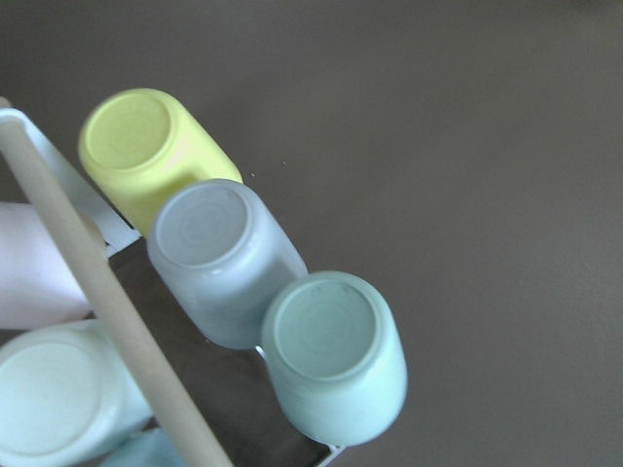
**Question:** Where along the depth axis is the surface at 370,406, counting from the camera? A rough figure will do. Tell me briefly.
**Answer:** Close to 180 mm.

**Question:** For this image, is the surface at 301,169 less than 890 mm away from the camera?
**Answer:** yes

**Question:** I need to know which of the surface at 463,449 and the surface at 256,345 is farther from the camera. Tell me briefly.
**Answer:** The surface at 463,449, I'd say.

**Question:** depth of the surface at 436,191
A rough figure will do. Tell me briefly.
**Answer:** Approximately 389 mm.

